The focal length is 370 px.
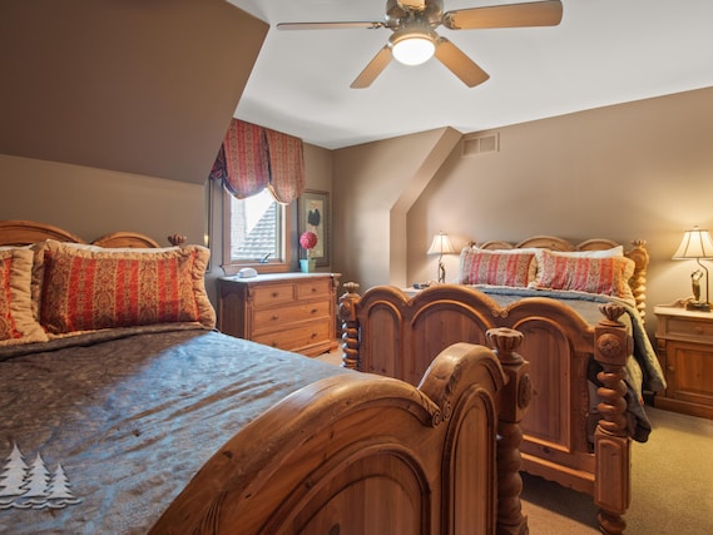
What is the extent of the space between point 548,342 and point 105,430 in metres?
1.58

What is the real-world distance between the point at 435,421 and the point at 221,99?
2.32m

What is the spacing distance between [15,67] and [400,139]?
10.7ft

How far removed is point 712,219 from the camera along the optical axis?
2.85 meters

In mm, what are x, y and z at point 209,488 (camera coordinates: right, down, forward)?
(-134, 201, 339)

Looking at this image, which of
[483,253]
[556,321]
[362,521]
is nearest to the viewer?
[362,521]

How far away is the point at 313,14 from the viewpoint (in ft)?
6.73

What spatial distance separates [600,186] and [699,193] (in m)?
0.67

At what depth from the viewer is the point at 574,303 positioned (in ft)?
7.96

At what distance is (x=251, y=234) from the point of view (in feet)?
13.0

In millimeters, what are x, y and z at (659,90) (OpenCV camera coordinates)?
(2439, -1420, 2951)

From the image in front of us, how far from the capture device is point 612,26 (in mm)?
2129

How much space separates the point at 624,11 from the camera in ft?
6.55

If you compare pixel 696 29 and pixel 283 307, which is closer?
pixel 696 29

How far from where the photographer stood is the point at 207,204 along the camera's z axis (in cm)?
350

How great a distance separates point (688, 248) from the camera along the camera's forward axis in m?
2.67

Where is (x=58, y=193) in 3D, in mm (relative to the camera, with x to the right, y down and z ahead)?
(-1626, -403, 2033)

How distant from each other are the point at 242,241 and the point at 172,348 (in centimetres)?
254

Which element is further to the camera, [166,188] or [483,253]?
[483,253]

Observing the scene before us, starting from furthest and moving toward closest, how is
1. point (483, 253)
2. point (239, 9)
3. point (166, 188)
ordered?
1. point (483, 253)
2. point (166, 188)
3. point (239, 9)

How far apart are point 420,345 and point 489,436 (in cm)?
105

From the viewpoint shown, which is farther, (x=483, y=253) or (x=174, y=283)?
(x=483, y=253)

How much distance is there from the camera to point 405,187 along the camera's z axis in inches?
162
